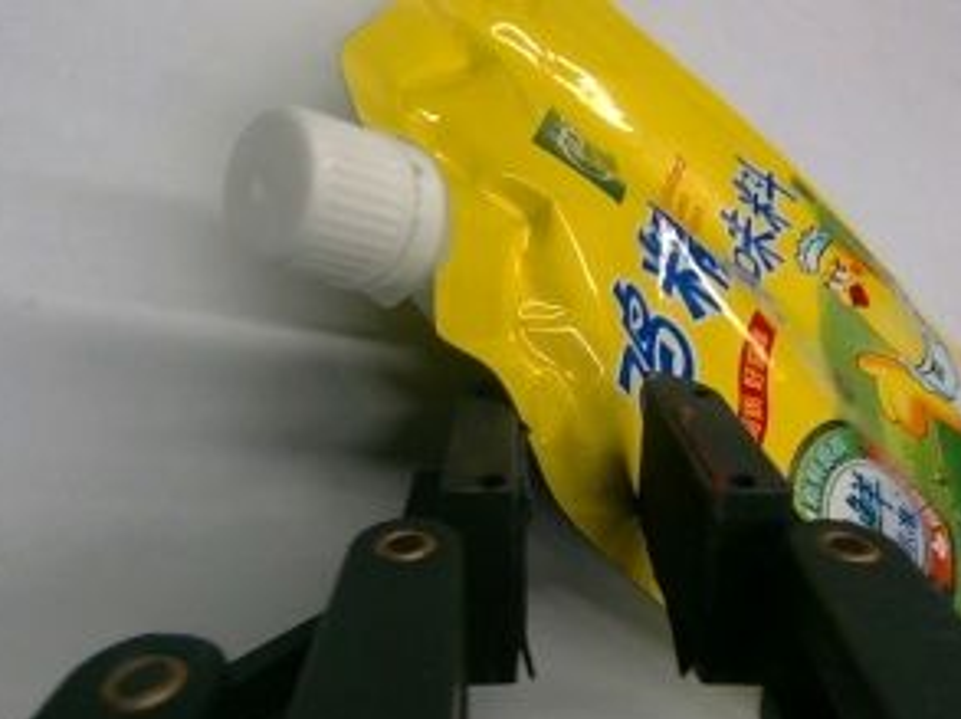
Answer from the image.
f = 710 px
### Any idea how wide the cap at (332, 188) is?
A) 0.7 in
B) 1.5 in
A

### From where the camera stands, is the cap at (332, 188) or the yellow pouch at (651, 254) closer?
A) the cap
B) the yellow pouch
A

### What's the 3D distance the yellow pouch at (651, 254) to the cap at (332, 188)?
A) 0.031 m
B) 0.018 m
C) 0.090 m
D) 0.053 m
D

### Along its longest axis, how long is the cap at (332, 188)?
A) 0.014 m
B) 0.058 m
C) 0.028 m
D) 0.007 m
C

